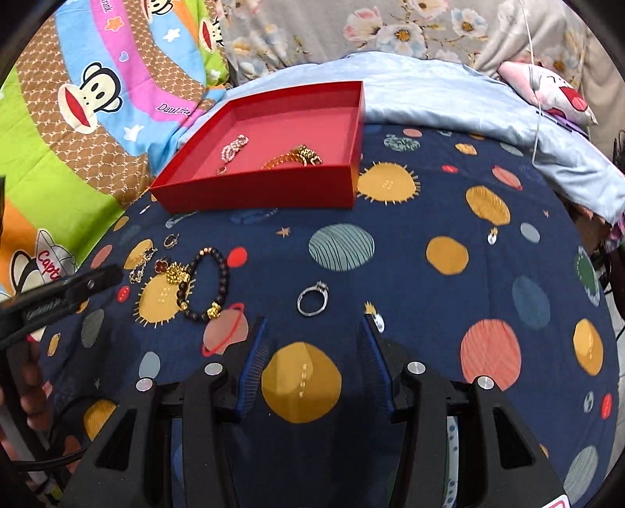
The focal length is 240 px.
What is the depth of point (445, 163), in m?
0.243
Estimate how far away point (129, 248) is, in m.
0.246
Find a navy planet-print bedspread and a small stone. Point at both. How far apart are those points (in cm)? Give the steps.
Navy planet-print bedspread: pixel (430, 203), depth: about 19.9 cm
Small stone: pixel (311, 299), depth: about 15.9 cm
Gap in the image plane: about 13.3 cm
Depth gap = 19.9 - 15.9 = 4.0 cm
Distance = sqrt(gap in the image plane^2 + depth gap^2) = sqrt(13.3^2 + 4.0^2) = 13.9 cm
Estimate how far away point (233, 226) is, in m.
0.223
